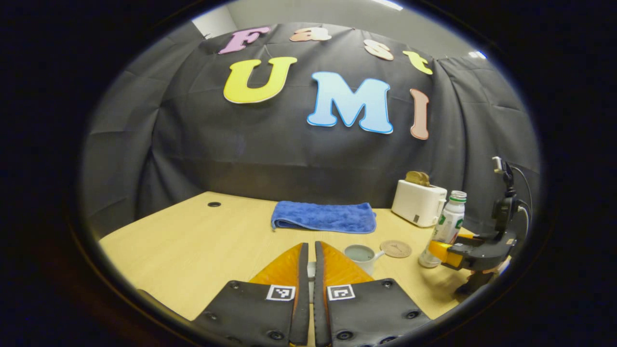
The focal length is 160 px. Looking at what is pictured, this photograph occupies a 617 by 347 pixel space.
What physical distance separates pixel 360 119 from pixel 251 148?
0.504m

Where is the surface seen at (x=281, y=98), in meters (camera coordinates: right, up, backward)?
(-0.122, 0.398, -0.605)

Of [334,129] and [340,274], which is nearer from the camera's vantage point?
[340,274]

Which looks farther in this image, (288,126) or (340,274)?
(288,126)

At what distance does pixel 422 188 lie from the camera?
46.5 cm

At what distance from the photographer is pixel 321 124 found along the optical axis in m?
0.619

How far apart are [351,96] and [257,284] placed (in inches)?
30.33

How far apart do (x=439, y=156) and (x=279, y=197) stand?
3.010 ft

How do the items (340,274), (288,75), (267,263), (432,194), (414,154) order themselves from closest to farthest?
1. (340,274)
2. (267,263)
3. (432,194)
4. (288,75)
5. (414,154)

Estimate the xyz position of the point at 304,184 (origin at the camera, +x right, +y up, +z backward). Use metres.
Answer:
(-0.016, -0.048, -0.661)

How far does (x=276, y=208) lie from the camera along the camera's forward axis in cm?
54.3

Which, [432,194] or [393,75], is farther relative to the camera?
[393,75]

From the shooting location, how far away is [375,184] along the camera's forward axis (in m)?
0.661

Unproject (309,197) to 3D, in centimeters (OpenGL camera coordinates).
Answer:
(0.5, -11.5, -67.4)

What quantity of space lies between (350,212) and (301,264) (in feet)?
1.560

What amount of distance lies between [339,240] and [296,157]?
1.349 feet

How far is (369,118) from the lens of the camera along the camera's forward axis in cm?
61.2

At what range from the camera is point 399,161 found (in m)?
0.647

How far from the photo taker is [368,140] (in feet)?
2.046

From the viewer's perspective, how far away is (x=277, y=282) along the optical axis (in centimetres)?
7.1

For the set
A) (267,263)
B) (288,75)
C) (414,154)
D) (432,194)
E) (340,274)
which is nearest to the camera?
(340,274)

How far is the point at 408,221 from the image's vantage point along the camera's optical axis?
1.718 feet

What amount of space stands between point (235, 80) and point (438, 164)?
120.3 centimetres
